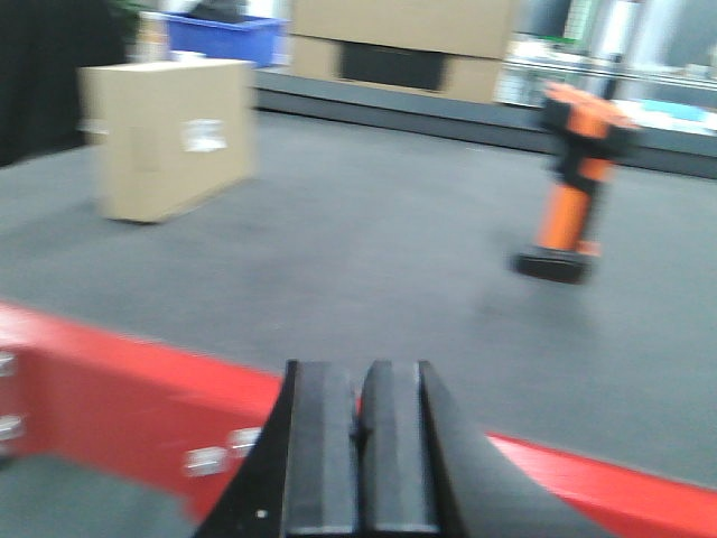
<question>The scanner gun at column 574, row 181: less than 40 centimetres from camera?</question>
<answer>no</answer>
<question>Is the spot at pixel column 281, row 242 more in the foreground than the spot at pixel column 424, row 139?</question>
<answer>yes</answer>
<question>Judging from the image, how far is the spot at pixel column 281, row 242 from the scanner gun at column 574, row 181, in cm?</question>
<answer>around 29.3 centimetres</answer>
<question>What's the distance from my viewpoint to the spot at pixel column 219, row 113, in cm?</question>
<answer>around 68.1 centimetres</answer>
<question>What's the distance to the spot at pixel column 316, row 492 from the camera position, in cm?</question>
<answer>around 7.8 centimetres</answer>
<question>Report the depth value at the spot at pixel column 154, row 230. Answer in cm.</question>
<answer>around 57.4 centimetres</answer>
